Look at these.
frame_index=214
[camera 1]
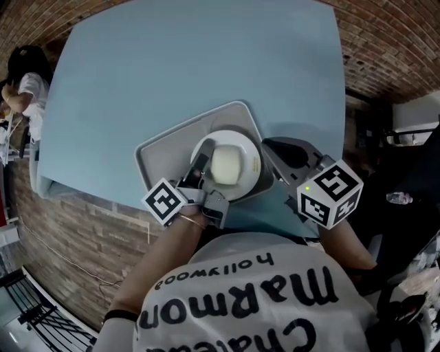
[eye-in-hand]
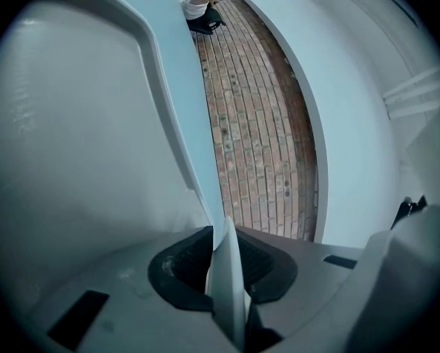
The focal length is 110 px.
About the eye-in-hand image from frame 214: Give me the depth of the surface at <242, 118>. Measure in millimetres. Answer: about 650 millimetres
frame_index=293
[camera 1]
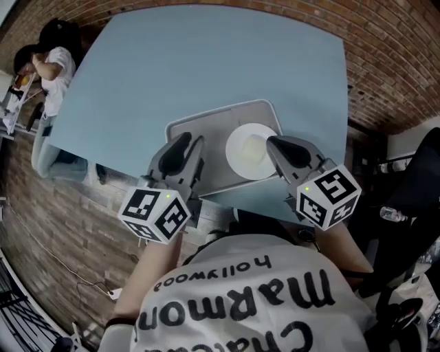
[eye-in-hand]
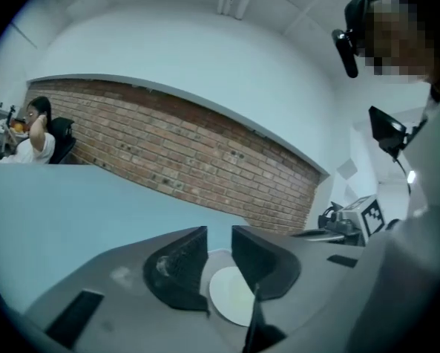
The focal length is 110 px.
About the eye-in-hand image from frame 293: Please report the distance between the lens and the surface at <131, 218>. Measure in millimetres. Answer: about 305 millimetres
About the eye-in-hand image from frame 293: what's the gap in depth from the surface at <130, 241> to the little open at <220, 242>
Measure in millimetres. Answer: about 172 millimetres
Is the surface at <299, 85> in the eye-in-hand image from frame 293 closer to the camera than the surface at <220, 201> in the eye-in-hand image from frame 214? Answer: no
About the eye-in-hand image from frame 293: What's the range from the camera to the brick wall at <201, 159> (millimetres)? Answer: about 771 millimetres
